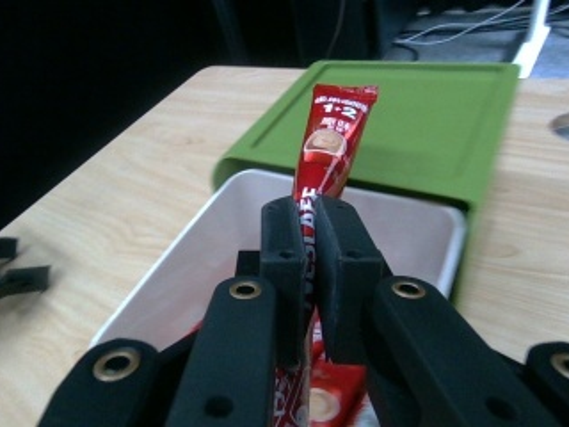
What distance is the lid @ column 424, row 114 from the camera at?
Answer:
Approximately 21.9 cm.
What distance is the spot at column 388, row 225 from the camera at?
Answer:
Approximately 20.4 cm.
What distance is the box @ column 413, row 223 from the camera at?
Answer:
Approximately 19.3 cm.
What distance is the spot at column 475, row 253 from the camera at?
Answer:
Approximately 29.5 cm.
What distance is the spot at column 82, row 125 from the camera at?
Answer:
Approximately 101.9 cm.
